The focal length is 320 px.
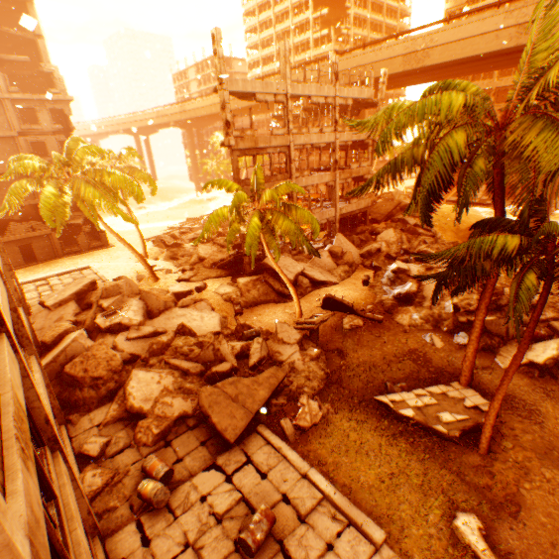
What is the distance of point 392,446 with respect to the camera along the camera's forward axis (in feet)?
35.2

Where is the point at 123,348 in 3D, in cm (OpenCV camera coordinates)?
(-712, 312, 1471)

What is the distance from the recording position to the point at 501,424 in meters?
11.5

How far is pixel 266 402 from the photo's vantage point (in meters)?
12.7

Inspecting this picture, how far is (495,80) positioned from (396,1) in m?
35.9

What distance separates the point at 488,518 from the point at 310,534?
5.17 meters

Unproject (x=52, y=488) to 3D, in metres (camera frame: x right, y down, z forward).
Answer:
(-3.94, 3.61, 5.68)

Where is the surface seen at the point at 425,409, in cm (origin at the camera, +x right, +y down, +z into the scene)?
(553, 490, 1201)

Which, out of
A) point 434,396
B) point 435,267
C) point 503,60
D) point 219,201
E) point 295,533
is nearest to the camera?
point 295,533

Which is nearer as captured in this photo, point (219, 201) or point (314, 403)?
point (314, 403)

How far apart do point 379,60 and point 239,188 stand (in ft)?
96.4

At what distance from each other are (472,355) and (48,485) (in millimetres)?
13223

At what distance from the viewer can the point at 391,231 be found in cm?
2724

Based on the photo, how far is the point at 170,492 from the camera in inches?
366

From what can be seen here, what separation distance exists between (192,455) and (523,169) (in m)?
12.6

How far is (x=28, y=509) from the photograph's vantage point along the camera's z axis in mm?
3039

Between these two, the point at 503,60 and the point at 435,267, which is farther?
the point at 503,60

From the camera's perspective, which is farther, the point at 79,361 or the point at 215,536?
the point at 79,361

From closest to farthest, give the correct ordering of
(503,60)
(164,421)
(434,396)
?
(164,421)
(434,396)
(503,60)

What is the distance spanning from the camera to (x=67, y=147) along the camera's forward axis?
22.0 meters

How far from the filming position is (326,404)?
40.3 feet

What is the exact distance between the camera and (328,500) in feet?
29.9

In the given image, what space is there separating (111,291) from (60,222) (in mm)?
7159
